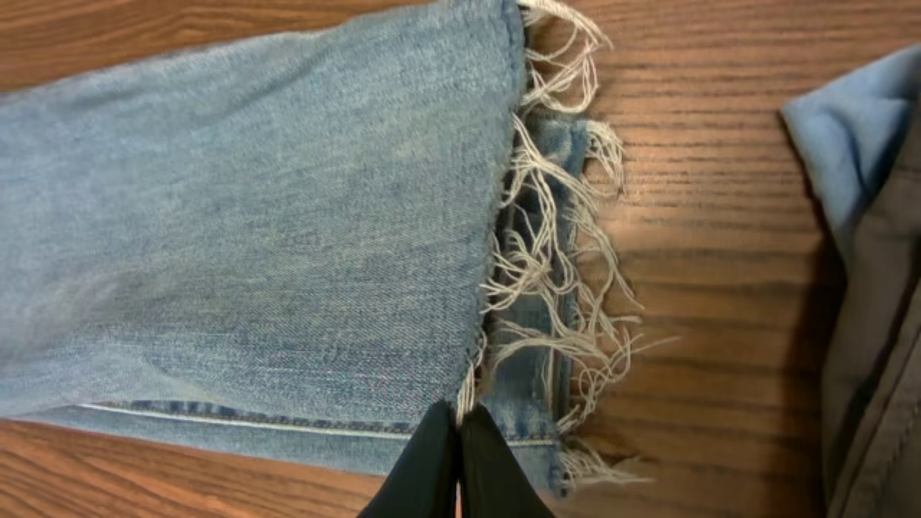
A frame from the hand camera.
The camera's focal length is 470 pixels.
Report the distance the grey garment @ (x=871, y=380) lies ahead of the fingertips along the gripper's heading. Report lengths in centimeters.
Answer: Approximately 0.5 centimetres.
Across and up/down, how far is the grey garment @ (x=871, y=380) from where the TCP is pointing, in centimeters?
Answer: Right 8.6 centimetres, up 0.8 centimetres.
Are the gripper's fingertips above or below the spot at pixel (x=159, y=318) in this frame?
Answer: Below.
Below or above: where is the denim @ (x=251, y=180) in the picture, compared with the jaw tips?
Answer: Above.
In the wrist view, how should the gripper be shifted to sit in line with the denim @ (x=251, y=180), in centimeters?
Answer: Left 8.2 centimetres, up 2.2 centimetres.
